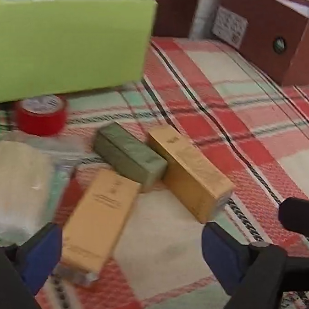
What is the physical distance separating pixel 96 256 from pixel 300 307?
0.148 meters

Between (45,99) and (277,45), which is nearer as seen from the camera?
(45,99)

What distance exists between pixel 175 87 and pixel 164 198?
0.552 ft

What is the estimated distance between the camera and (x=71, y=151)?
23.8 cm

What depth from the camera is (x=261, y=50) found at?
1.577ft

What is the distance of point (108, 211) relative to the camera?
0.681ft

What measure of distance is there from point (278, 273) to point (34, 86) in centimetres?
25.5

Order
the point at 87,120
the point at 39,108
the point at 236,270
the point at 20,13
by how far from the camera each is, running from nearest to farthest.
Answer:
1. the point at 236,270
2. the point at 20,13
3. the point at 39,108
4. the point at 87,120

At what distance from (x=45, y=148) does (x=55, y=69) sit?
0.083 m

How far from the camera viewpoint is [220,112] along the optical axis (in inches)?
14.78

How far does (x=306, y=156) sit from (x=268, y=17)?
0.224 meters

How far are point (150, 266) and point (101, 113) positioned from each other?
0.162 m

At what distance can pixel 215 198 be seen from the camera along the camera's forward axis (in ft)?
0.775

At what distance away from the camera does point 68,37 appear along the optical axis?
266mm

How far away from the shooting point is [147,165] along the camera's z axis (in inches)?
9.96

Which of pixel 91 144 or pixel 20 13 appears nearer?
pixel 20 13

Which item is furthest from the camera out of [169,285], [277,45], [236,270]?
[277,45]

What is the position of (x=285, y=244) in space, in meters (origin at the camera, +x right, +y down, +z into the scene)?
(0.107, 0.072, 0.255)

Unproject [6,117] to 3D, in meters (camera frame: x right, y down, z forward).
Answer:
(-0.130, -0.032, 0.280)

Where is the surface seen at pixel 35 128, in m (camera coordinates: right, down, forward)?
(-0.099, -0.021, 0.272)

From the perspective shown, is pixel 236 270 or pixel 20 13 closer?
pixel 236 270

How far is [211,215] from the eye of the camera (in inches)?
9.85

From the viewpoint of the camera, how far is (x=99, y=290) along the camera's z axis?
189 millimetres
